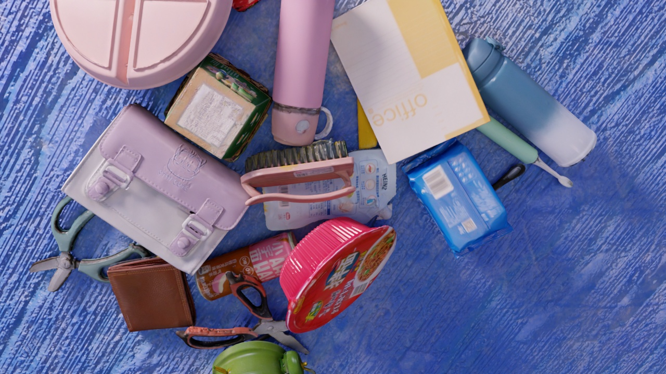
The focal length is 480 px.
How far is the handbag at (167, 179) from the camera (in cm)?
62.7
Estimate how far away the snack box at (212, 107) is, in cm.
59.6
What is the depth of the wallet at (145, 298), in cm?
69.0
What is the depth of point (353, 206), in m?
0.653
